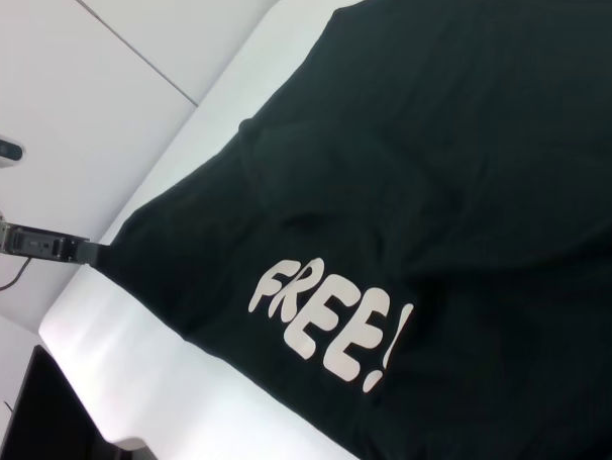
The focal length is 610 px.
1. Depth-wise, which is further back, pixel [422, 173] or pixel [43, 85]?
pixel [43, 85]
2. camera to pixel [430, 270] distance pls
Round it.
approximately 34 cm
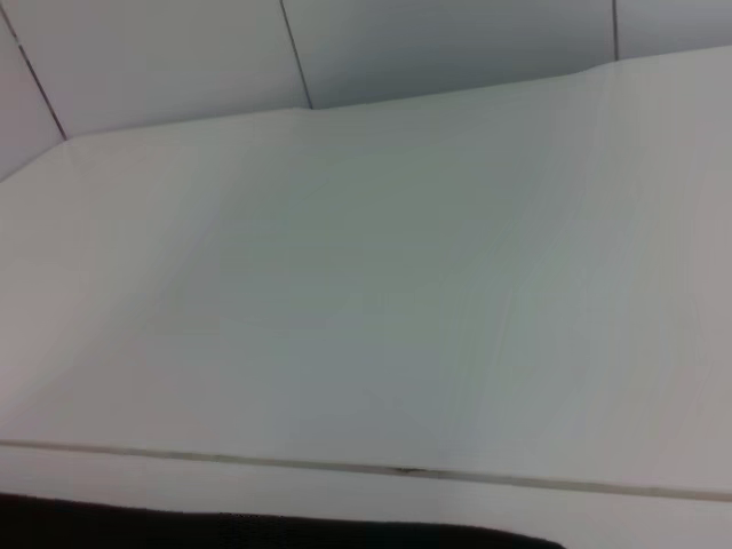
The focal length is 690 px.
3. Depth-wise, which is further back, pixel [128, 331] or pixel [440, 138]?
pixel [440, 138]
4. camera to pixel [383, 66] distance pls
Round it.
approximately 84 cm
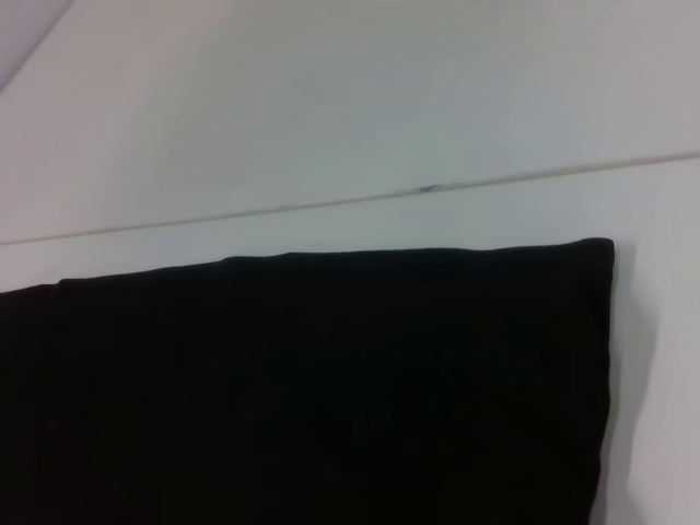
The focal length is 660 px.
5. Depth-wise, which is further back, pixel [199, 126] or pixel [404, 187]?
pixel [199, 126]
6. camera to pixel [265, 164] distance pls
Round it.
approximately 51 cm
